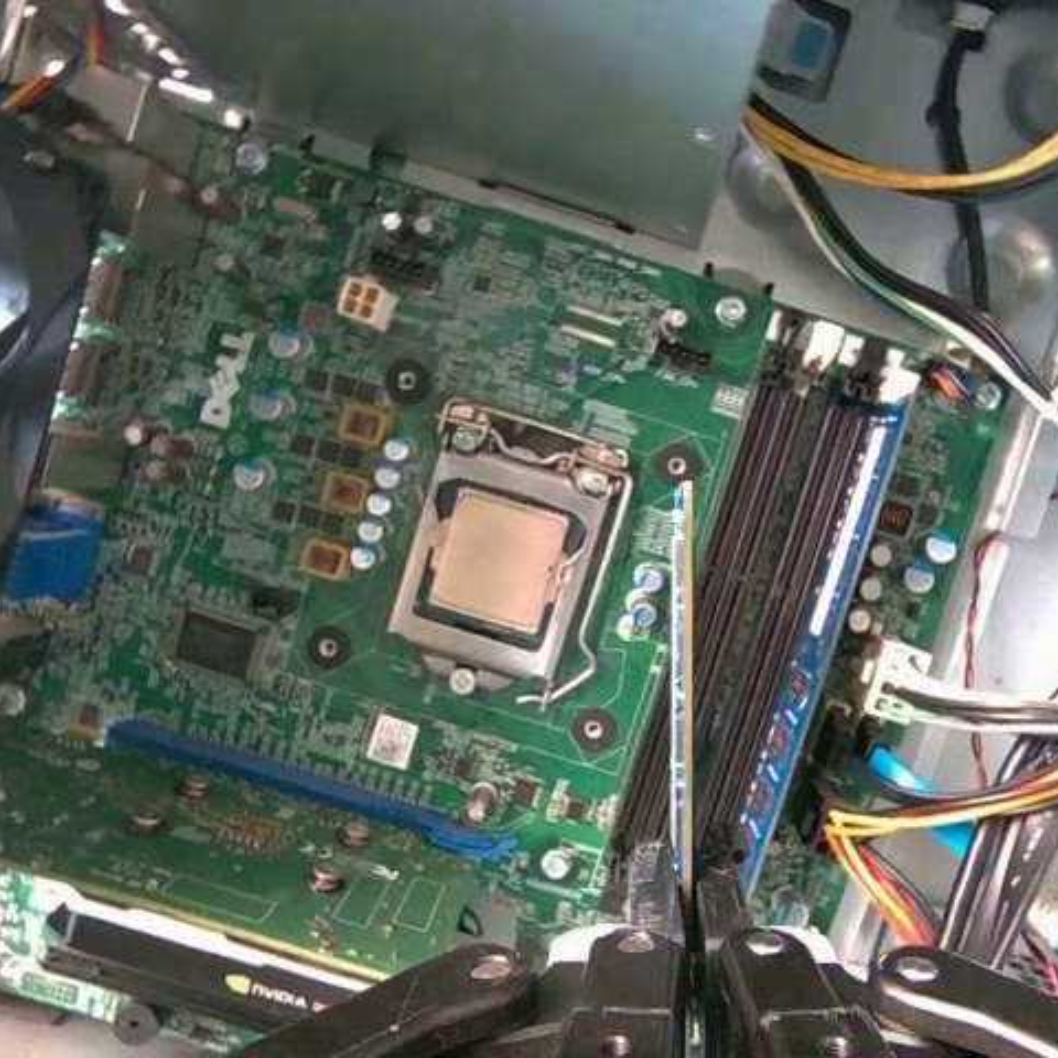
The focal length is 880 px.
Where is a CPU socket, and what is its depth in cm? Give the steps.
Position in the image: (527, 497)
Opposite edges: (482, 684), (548, 425)
Span in pixels = sqrt((548 - 482)^2 + (684 - 425)^2) = 267 px
Real span: about 7.1 cm
Distance = focal length * real span / span in pixels = 880 * 7.1 / 267 = 23.4 cm
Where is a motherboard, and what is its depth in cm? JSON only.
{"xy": [320, 706], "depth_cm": 23.8}
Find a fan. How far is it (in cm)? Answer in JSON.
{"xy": [12, 210], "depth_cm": 16.4}
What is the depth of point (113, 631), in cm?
23.6
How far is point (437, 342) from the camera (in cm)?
23.2
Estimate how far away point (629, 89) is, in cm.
15.6
